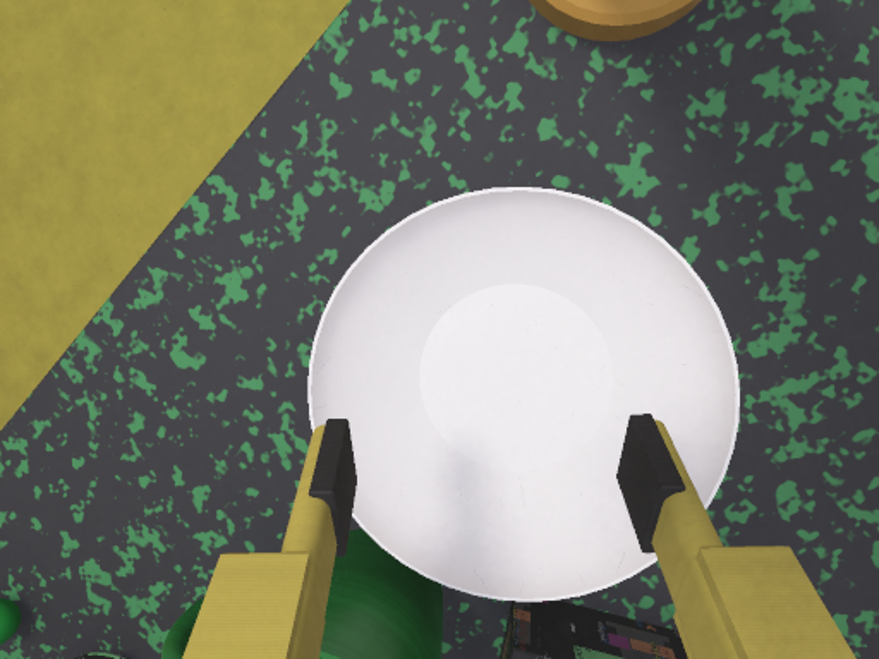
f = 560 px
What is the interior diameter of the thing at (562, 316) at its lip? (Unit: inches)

6

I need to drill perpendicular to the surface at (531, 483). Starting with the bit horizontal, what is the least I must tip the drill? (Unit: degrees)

54

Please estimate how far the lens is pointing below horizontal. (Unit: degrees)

77

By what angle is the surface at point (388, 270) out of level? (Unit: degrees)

51

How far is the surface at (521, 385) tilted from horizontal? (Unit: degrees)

0

